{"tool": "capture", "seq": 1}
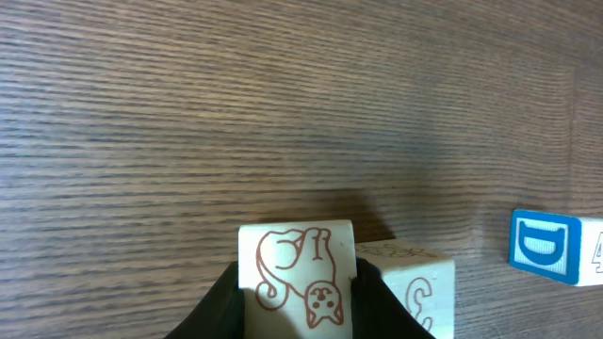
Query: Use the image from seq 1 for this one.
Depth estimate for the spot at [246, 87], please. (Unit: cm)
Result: Around 10.8 cm.
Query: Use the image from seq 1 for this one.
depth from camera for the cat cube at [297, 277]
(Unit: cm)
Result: Around 7.7 cm.
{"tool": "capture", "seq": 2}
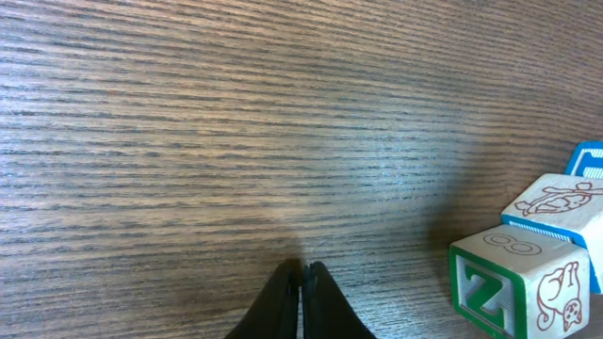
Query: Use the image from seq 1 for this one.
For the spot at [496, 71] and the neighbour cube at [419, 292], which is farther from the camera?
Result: The spot at [496, 71].
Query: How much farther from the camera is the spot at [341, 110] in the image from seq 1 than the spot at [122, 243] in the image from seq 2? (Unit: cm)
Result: 3.9 cm.
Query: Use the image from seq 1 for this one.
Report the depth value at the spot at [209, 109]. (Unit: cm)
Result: Around 10.3 cm.
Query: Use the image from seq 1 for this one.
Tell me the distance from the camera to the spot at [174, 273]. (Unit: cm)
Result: Around 10.0 cm.
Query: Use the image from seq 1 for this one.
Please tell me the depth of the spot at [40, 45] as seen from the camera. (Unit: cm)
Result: Around 8.7 cm.
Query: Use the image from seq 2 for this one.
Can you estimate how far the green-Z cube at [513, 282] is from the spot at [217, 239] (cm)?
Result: Around 9.3 cm.
